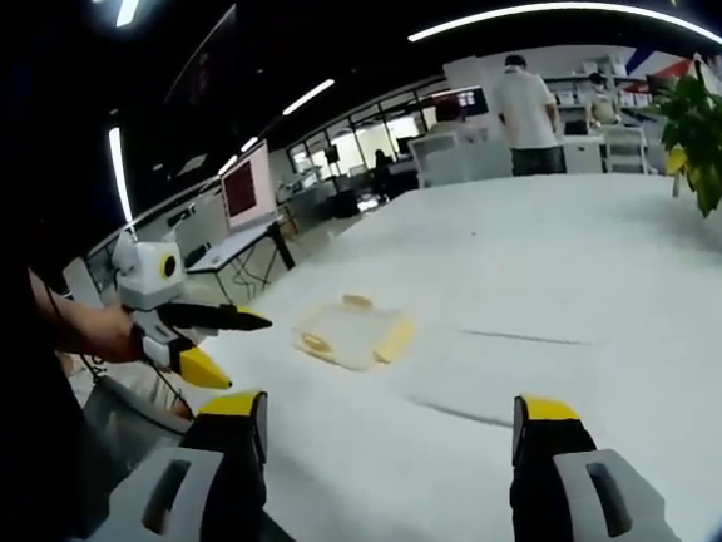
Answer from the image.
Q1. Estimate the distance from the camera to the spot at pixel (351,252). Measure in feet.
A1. Roughly 2.3 ft.

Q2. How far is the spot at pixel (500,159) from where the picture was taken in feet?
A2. That's 4.0 ft.

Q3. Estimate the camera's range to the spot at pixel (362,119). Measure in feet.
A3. That's 16.5 ft.

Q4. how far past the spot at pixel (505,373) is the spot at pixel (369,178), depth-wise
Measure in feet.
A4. 15.9 ft more distance.

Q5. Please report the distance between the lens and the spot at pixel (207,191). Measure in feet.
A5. Estimated at 15.9 ft.

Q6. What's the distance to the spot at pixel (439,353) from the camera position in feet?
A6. The depth is 0.9 ft.

